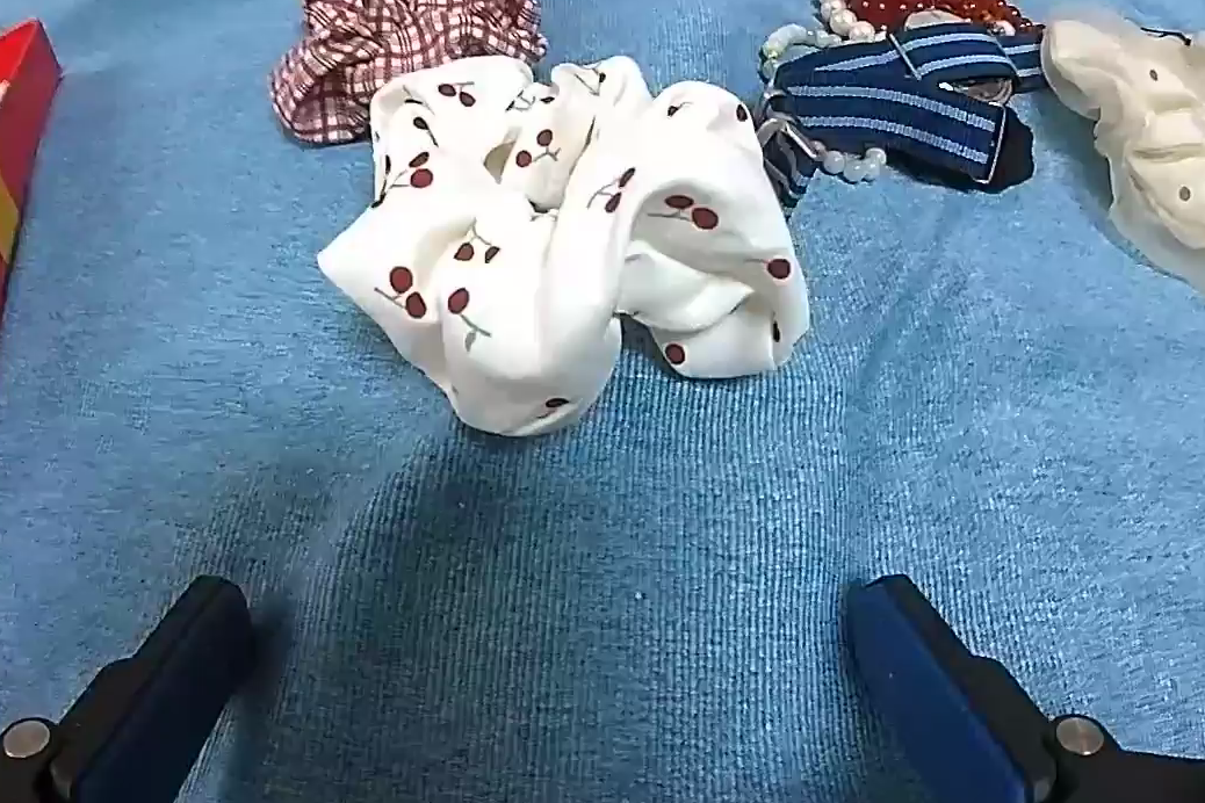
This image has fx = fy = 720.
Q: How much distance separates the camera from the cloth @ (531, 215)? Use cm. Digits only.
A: 12.4
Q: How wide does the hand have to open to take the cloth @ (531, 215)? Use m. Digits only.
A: 0.076
